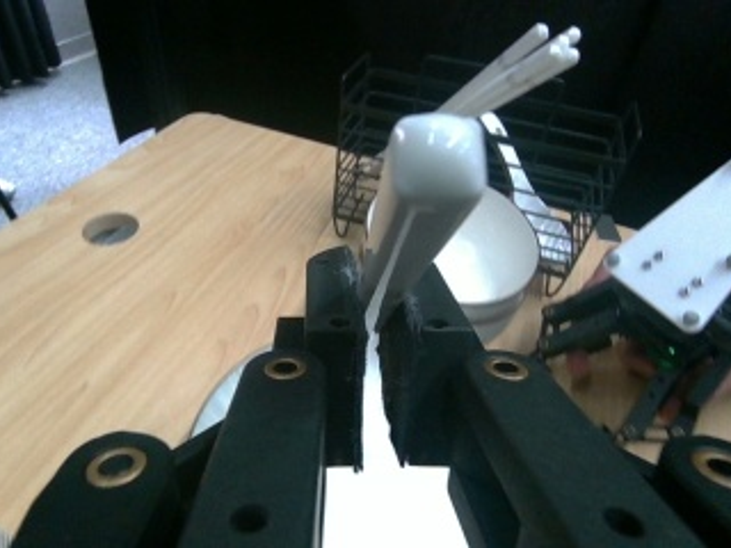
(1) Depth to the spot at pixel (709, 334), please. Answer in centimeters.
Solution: Around 28.8 cm.
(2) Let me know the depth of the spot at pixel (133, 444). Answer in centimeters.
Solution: Around 5.8 cm.
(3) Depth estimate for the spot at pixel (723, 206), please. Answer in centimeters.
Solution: That's 27.1 cm.
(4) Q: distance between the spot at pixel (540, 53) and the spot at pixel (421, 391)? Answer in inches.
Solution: Best guess: 10.2 in.
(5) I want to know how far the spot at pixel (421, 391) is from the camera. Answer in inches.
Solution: Roughly 3.2 in.
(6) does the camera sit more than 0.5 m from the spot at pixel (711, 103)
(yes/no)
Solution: yes
